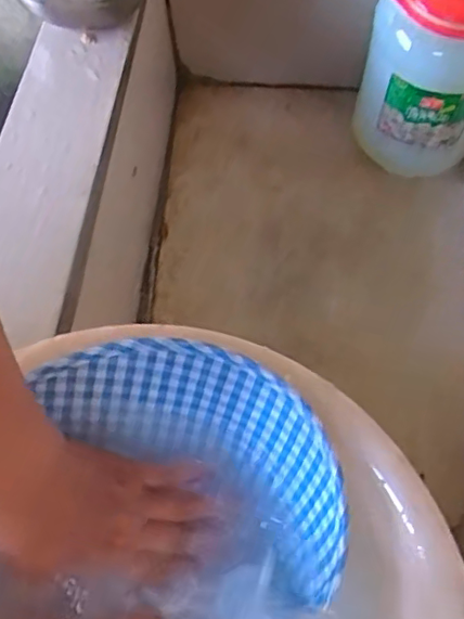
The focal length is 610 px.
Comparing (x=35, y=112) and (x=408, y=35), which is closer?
(x=35, y=112)

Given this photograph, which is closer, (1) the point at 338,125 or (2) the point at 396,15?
(2) the point at 396,15

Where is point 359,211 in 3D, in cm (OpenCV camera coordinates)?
(18.4, -14.1, 86.3)

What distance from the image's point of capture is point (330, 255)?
837 millimetres

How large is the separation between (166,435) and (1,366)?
0.487ft

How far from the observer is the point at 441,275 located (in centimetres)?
78.1

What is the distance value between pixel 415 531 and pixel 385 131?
0.591 meters

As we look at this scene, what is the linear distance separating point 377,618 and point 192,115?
79.0cm

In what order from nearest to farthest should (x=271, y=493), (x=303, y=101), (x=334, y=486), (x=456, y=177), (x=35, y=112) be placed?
(x=334, y=486) → (x=271, y=493) → (x=35, y=112) → (x=456, y=177) → (x=303, y=101)

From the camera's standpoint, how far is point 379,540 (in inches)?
14.21

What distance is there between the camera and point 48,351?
0.382m

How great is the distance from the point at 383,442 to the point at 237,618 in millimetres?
137

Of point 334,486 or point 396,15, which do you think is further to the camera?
point 396,15

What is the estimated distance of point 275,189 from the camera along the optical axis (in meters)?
0.926

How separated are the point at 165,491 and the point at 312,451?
10.7 cm

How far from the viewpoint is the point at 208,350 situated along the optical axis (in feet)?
1.245

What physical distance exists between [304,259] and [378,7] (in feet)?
1.086

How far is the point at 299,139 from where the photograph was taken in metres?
0.939

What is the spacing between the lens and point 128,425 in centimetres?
41.6

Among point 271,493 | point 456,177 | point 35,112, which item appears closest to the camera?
point 271,493

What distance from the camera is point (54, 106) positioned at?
64.3 cm

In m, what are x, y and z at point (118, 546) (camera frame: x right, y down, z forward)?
(-0.071, 0.149, 0.390)

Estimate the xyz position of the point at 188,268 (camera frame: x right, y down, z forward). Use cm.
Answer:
(-5.9, -5.6, 82.3)
